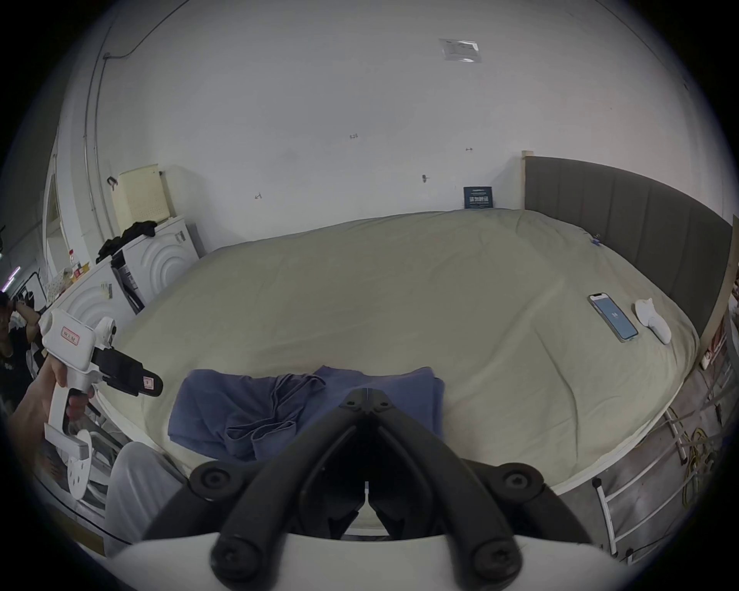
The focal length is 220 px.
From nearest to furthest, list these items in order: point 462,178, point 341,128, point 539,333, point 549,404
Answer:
point 549,404 → point 539,333 → point 341,128 → point 462,178

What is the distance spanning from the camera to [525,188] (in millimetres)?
916

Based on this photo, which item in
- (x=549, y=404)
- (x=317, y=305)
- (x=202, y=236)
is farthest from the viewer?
(x=202, y=236)

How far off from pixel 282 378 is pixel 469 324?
313 mm

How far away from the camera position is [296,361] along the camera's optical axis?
342 millimetres

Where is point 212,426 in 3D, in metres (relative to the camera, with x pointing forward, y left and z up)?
(0.215, 0.217, -0.180)

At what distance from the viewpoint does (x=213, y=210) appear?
1188mm

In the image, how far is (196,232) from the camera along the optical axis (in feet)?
4.178

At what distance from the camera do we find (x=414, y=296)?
446 mm

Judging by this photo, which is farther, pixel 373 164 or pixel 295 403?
pixel 373 164

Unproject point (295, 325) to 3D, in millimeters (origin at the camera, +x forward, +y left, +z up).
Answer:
(426, 151, -60)

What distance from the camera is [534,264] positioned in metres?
0.464

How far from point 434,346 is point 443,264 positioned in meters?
0.281

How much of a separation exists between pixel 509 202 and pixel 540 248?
0.742 metres

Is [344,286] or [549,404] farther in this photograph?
[344,286]

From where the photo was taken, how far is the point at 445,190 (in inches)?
42.32

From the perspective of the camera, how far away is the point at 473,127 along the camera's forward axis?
0.859 meters

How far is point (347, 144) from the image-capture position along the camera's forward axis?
0.975m

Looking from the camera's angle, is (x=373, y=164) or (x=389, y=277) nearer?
(x=389, y=277)

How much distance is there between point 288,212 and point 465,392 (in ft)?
4.225

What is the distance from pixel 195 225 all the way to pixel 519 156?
221.5cm

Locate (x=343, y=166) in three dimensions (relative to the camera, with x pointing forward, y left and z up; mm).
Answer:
(1044, 139, 697)

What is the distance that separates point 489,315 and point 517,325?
56 millimetres
